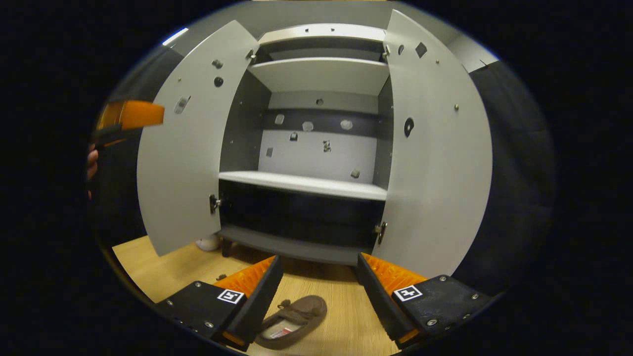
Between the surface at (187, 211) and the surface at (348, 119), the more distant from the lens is the surface at (348, 119).
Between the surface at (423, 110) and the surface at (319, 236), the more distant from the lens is the surface at (319, 236).
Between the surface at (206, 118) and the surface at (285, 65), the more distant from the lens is the surface at (285, 65).
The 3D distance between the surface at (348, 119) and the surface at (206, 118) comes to 521 millimetres.
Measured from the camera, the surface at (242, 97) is 417 millimetres away.
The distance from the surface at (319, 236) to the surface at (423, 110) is 456 millimetres.
